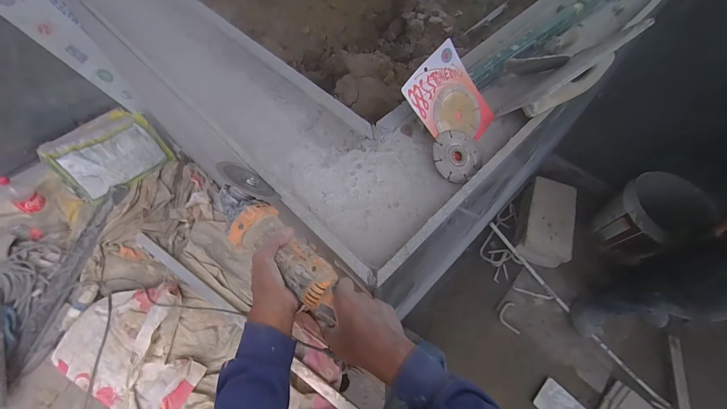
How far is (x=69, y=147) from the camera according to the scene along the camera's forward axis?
1368mm

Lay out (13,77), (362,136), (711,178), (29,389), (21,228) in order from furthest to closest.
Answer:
(13,77), (21,228), (29,389), (711,178), (362,136)

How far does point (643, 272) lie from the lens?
112.4cm

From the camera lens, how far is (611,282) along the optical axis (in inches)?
49.87

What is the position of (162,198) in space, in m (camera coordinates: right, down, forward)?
(-0.868, -0.024, 1.355)

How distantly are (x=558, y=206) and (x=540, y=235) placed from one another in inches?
5.62

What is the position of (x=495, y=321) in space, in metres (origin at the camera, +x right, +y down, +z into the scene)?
(0.540, 0.478, 1.280)

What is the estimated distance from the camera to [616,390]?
3.678ft

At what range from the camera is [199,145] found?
1.571m

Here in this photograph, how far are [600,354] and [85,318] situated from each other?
1.925 metres

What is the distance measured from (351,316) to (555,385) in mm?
1154

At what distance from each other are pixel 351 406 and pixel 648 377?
3.558 ft

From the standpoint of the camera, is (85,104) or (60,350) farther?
(85,104)

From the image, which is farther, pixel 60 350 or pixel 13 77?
pixel 13 77

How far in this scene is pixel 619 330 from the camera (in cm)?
123.4

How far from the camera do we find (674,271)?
992 mm

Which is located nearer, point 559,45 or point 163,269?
point 559,45

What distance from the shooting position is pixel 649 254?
3.616 ft

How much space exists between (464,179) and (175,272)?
3.808 feet

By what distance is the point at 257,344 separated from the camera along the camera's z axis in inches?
14.84

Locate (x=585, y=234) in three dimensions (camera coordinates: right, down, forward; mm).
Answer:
(981, 131, 1383)

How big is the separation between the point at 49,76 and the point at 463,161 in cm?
205.8

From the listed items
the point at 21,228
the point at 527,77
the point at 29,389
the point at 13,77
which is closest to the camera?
the point at 527,77
